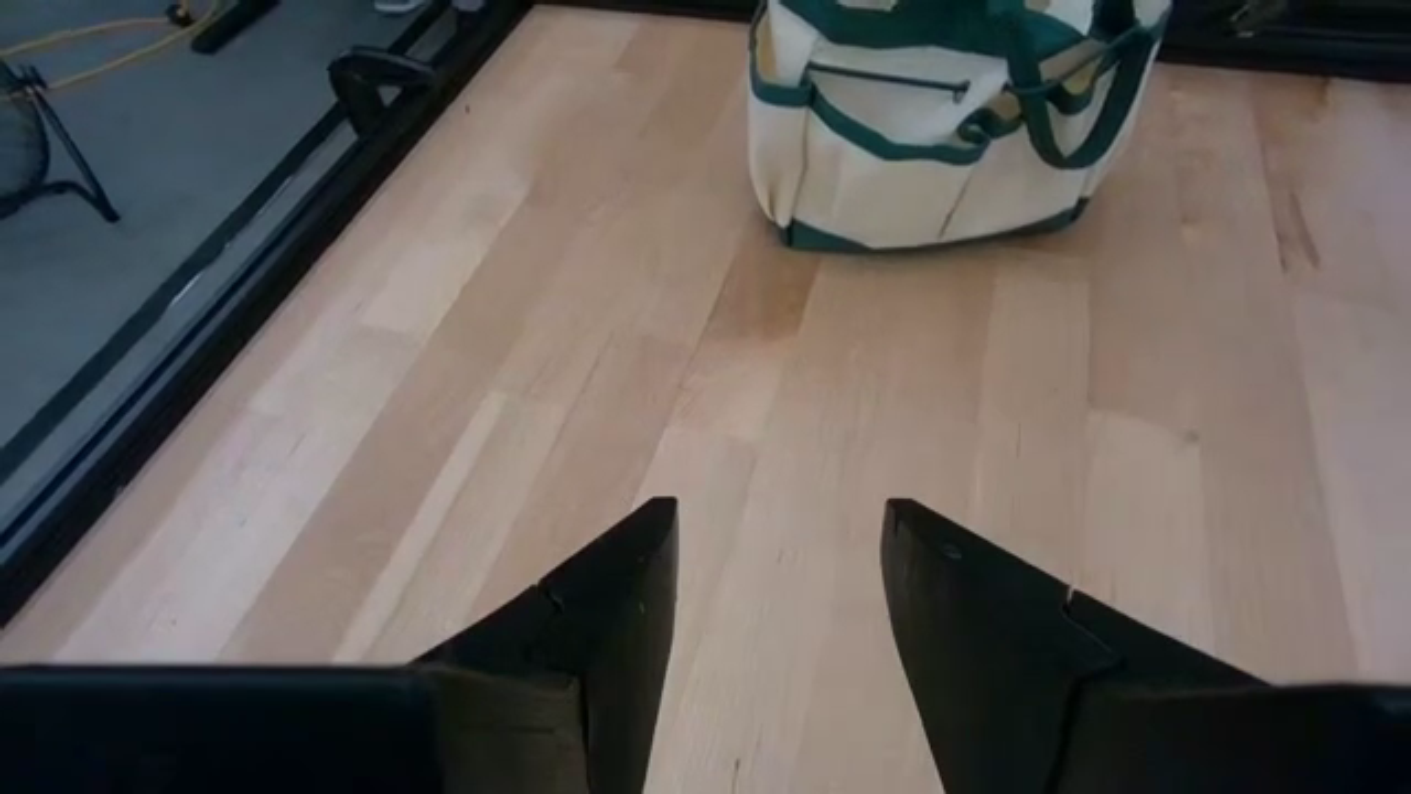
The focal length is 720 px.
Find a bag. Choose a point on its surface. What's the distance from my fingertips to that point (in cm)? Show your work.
Where the fingertips would meet: pixel (777, 529), depth ≈ 11.0 cm
Bag: pixel (927, 111), depth ≈ 31.1 cm
Forward = object depth - fingertip depth = 31.1 - 11.0 = 20.1 cm
Right of the fingertips ≈ 8.4 cm
Down from the fingertips ≈ -14.7 cm
Straight-line distance = √(forward² + right² + down²) = √(20.1² + 8.4² + (-14.7)²) = 26.3 cm
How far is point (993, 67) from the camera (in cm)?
29.4
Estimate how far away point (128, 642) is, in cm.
29.4
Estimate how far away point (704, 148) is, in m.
0.458
